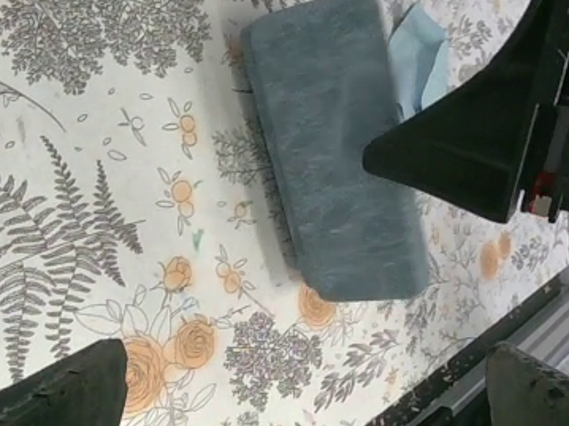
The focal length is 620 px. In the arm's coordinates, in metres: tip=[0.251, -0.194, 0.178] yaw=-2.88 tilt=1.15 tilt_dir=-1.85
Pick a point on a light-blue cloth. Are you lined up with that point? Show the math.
Light-blue cloth: pixel (419, 45)
Where the gripper would land if lowered straight down: (4, 323)
Error right in the image ~ 0.298 m
Error up in the image ~ 0.208 m
Image right, in the arm's axes = (cos(yaw), sin(yaw)) = (cos(-2.88), sin(-2.88)) = (-0.966, -0.259)
Image up, in the arm's axes = (-sin(yaw), cos(yaw)) = (0.259, -0.966)
Move = error right * image right + error up * image up = 0.298 * (-0.966, -0.259) + 0.208 * (0.259, -0.966) = (-0.234, -0.278) m
New position = tip + move = (0.251, -0.194) + (-0.234, -0.278) = (0.017, -0.472) m
Distance to move = sqrt((-0.234)**2 + (-0.278)**2) = 0.363 m
Lined up (within 0.02 m)? 0.363 >= 0.02, so no
